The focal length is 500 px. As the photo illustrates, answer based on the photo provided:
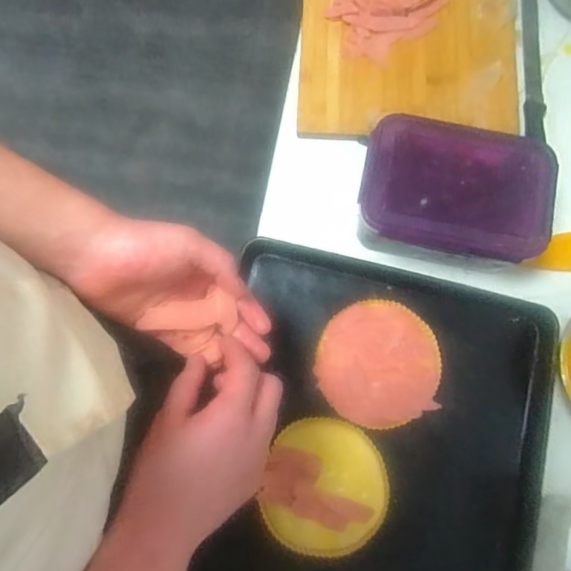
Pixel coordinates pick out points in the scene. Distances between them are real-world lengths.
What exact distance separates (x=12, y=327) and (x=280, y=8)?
5.874ft

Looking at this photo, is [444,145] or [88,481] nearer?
[88,481]

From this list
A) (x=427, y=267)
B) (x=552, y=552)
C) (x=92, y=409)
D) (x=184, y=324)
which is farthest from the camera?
(x=427, y=267)

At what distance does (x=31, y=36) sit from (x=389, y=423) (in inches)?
73.22

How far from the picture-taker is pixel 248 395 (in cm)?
38.5

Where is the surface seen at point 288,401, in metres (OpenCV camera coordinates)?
(0.004, 0.146, 0.633)

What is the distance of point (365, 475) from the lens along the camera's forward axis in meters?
0.577

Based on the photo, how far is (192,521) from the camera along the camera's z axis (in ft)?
1.121

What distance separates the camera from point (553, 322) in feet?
1.966

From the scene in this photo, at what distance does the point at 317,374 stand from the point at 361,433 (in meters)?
0.085

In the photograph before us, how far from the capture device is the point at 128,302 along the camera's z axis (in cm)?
40.7

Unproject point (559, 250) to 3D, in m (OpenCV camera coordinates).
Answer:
(0.352, -0.045, 0.633)

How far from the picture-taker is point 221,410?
1.220ft

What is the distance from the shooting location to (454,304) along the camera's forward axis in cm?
62.3

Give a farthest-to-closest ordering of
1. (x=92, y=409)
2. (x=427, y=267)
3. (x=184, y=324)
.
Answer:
(x=427, y=267) > (x=184, y=324) > (x=92, y=409)

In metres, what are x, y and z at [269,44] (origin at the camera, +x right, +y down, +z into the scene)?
(-0.056, -0.838, 1.727)

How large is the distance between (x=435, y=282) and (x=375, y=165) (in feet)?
0.545

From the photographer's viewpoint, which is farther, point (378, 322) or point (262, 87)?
point (262, 87)

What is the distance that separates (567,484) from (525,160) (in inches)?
15.03

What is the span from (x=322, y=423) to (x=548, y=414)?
0.276 m

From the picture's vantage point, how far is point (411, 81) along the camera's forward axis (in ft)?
2.205

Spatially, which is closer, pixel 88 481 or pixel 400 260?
pixel 88 481

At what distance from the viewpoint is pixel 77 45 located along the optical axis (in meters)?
1.737
